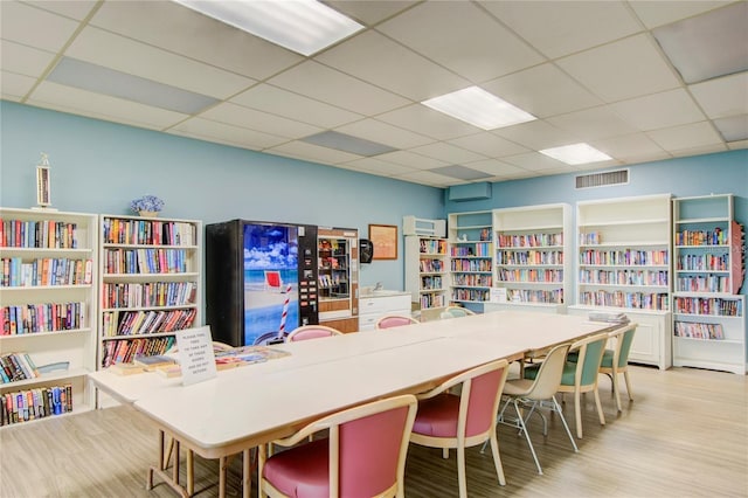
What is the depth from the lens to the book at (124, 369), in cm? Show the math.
Opposite edges: (108, 369), (144, 369)
Actual size across the view ~ 19.7 cm
Apparent size = 144 - 108 = 36 px
Focal length ~ 450 px
Distance from the camera = focal length * actual size / apparent size = 450 * 19.7 / 36 = 246.2 cm
